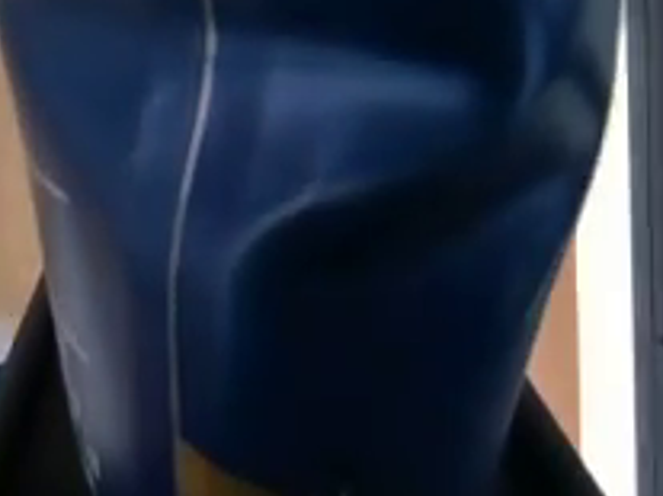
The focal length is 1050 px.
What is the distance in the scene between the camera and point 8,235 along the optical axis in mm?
299

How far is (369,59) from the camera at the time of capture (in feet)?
0.159

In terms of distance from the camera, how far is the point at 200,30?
0.158ft

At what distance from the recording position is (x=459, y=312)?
0.057m

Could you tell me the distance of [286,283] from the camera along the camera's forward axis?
0.172 feet

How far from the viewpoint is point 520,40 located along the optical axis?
1.95 inches

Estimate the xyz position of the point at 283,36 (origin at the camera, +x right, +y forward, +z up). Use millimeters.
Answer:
(-2, 48, 9)

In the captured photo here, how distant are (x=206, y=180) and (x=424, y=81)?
1.1 centimetres

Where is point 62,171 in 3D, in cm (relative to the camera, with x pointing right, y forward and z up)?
(-1.4, 5.4, 0.4)

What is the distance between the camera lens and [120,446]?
6.1 centimetres

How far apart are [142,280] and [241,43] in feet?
0.045

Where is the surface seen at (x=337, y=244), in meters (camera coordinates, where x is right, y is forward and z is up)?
(0.000, 0.052, 0.000)

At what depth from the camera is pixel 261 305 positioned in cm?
5.3

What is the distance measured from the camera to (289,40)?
0.048 metres
